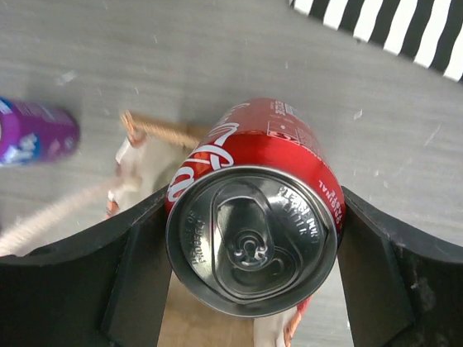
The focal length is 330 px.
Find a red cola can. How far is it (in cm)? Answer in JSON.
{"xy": [256, 206], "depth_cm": 9.8}
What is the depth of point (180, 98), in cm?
37.6
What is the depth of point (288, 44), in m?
0.377
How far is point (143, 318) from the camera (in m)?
0.100
